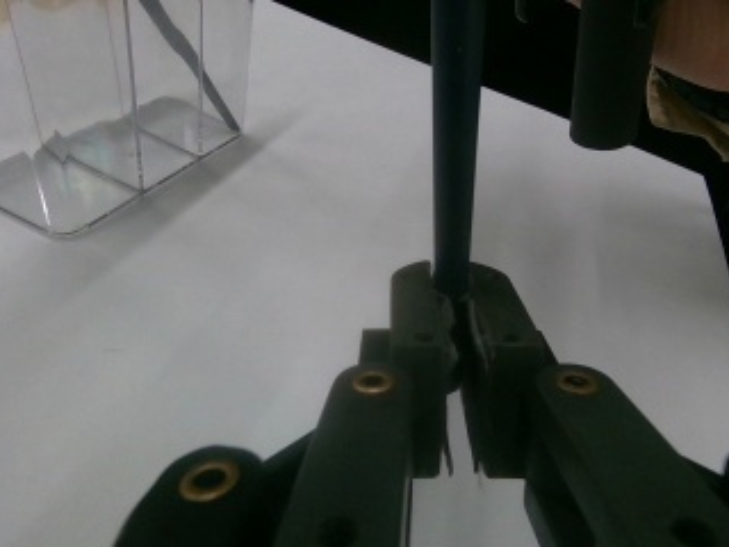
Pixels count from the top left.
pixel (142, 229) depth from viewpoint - 22.3 centimeters
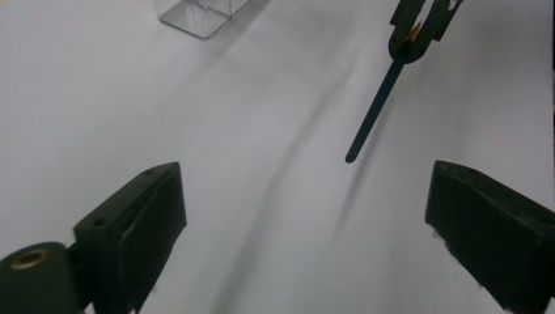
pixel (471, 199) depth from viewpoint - 7.5 centimeters
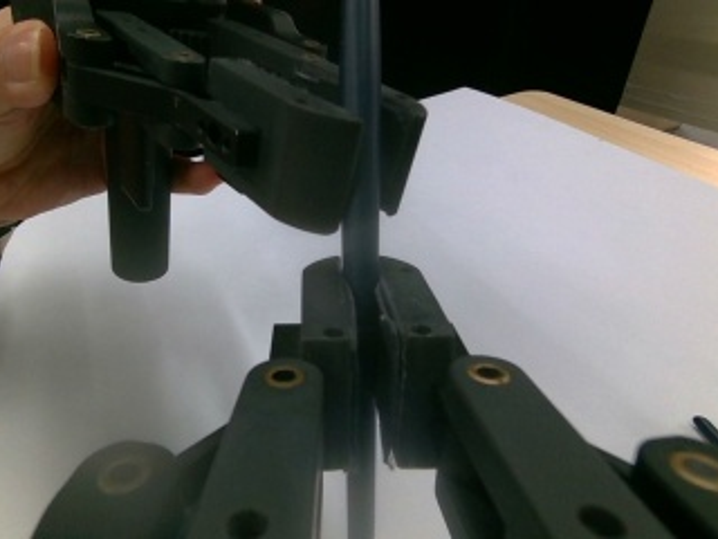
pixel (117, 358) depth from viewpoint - 26.3 centimeters
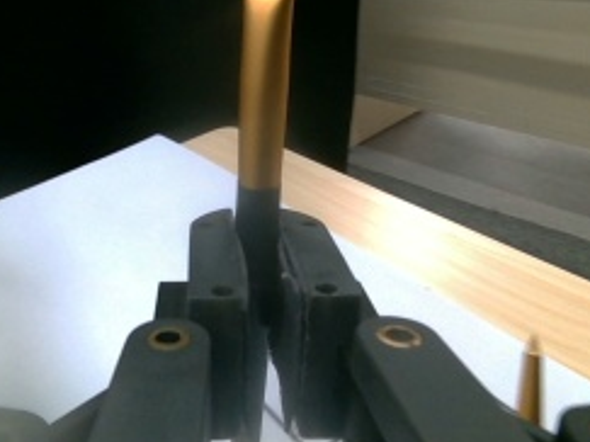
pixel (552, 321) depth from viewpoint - 37.4 centimeters
